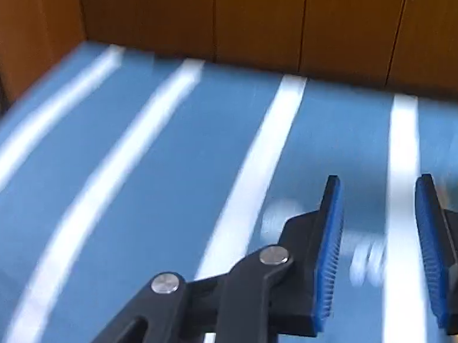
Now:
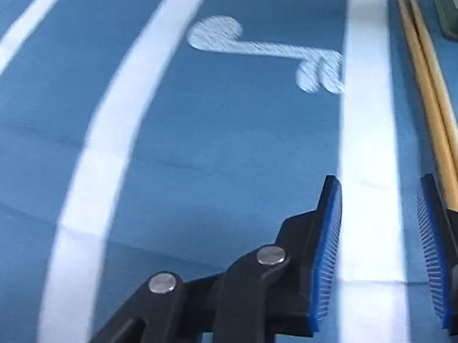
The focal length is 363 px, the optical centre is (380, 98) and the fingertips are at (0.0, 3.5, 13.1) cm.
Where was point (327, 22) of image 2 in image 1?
[371, 209]
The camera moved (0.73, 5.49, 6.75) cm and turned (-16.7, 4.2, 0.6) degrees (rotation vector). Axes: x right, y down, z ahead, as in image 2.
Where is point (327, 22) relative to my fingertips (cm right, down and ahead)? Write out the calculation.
Same point in image 1: (371, 209)
Lens distortion: too large to triangulate
Depth ≈ 22.7 cm
Right of the camera = (x − centre x) × depth ÷ focal length = (327 − 380) × 22.7 ÷ 363 = -3.3 cm
Down from the camera = (y − centre y) × depth ÷ focal length = (22 − 98) × 22.7 ÷ 363 = -4.8 cm
From the fingertips = (right, down, depth) − fingertips = (-3.3, -4.8, 22.7) − (0.0, 3.5, 13.1) = (-3.3, -8.3, 9.6) cm
Would the fingertips close on that exact spot? no
